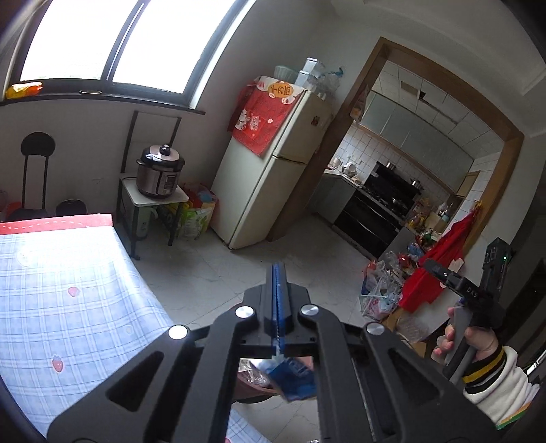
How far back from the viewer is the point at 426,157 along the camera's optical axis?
248.0cm

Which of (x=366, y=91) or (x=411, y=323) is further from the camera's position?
(x=366, y=91)

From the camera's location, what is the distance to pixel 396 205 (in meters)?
2.825

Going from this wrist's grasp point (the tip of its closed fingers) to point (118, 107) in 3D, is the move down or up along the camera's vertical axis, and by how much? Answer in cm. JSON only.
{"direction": "up", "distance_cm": 68.1}

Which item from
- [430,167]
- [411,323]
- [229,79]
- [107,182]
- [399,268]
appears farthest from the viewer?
[430,167]

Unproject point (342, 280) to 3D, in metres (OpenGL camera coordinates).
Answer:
(0.756, -0.671, -2.152)

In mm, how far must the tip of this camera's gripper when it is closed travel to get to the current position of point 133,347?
314

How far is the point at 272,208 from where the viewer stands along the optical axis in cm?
176.5

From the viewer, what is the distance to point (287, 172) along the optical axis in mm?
1567

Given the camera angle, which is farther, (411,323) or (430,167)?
(430,167)

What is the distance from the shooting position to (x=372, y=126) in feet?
9.344

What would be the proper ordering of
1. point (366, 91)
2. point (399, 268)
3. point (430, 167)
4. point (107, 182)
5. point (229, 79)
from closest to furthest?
point (107, 182) → point (229, 79) → point (366, 91) → point (399, 268) → point (430, 167)

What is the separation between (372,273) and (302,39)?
2.583 meters

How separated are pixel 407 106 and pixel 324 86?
2117mm

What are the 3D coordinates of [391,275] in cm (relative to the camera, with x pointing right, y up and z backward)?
(142.8, -68.1, -219.9)

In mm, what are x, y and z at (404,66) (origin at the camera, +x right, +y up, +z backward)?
(1296, 1505, -1352)

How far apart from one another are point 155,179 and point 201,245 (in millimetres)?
746

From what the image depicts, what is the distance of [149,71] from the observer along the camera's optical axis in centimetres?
94.2

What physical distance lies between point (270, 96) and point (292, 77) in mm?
225

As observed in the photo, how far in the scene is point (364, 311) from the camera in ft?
5.819

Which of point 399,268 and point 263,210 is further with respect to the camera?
point 399,268

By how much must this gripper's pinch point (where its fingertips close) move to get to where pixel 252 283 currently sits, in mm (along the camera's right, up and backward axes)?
(-161, -452, -1406)

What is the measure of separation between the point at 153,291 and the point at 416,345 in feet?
6.841

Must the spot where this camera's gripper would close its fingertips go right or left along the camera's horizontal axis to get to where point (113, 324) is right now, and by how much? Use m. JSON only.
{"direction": "left", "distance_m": 0.284}

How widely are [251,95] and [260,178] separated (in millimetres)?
656

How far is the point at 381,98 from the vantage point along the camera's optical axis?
2635mm

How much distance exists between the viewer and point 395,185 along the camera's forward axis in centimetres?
293.9
